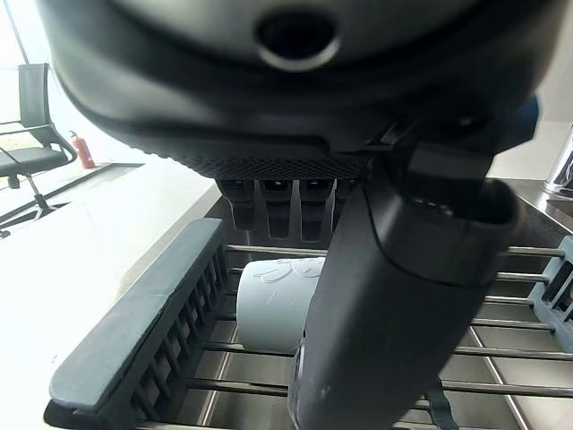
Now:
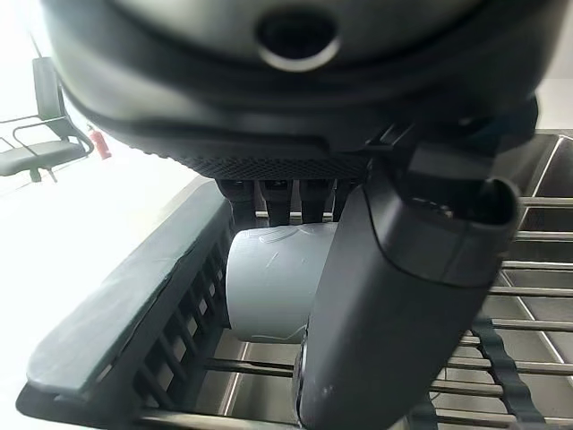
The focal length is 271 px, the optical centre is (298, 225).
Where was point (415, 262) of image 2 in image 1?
on the gripper
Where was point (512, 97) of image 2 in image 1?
on the gripper
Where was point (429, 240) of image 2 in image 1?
on the gripper
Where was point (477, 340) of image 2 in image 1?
hidden
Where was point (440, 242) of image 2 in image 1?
on the gripper
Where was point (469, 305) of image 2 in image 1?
on the gripper
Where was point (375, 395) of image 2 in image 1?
on the gripper
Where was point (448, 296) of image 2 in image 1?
on the gripper
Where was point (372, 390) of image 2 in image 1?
on the gripper
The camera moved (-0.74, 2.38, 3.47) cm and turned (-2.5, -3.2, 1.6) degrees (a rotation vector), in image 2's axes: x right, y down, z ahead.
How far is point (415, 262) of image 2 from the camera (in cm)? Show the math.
Same point in image 1: it moves with the camera, so can't triangulate
Estimated depth ≈ 5.1 cm
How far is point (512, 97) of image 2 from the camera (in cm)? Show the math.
Same point in image 1: it moves with the camera, so can't triangulate
Estimated depth ≈ 4.8 cm
